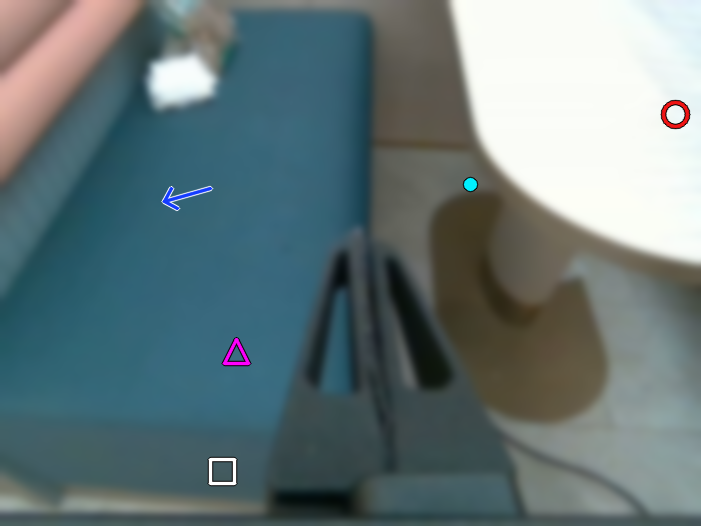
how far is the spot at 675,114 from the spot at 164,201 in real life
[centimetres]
68.6 centimetres
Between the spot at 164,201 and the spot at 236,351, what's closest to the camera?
The spot at 236,351
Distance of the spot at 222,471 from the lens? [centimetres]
66.5 centimetres
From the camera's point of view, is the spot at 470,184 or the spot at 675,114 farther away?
The spot at 470,184
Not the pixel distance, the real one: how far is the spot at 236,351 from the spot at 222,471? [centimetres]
20.1 centimetres
